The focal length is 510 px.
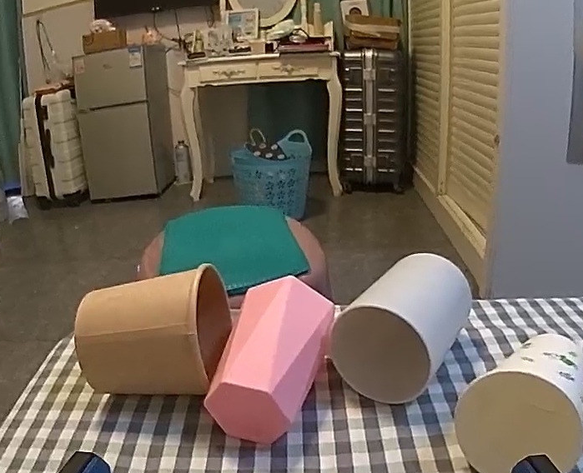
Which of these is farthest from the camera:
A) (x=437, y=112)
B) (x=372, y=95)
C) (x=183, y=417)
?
(x=372, y=95)

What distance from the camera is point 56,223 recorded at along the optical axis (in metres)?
2.431

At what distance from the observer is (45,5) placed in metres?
2.643

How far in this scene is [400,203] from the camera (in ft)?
7.748

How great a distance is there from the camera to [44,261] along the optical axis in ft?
6.415

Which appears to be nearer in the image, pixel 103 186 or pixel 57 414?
pixel 57 414

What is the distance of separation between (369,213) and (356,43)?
2.741ft

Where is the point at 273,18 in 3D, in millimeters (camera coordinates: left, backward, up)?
(102, -2536, 1155)

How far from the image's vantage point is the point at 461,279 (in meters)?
0.350

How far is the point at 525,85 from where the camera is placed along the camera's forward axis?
1213mm

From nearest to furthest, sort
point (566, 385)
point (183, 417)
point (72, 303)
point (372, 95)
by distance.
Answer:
point (566, 385)
point (183, 417)
point (72, 303)
point (372, 95)

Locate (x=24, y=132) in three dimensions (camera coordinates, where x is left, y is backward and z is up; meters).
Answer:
(1.504, -2.606, 0.636)

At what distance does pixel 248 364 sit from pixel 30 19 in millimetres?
3221

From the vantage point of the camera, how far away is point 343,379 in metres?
0.325

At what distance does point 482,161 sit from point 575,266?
1.438 feet

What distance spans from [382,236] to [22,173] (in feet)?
7.279

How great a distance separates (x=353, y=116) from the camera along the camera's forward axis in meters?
2.390

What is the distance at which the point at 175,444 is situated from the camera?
11.24 inches

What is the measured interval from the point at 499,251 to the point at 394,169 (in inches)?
44.91

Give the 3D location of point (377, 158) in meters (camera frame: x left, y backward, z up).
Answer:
(-0.410, -2.450, 0.383)

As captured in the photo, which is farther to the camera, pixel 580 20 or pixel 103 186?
pixel 103 186

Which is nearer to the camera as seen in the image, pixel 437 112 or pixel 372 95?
pixel 437 112

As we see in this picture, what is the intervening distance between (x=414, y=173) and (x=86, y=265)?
164.4cm
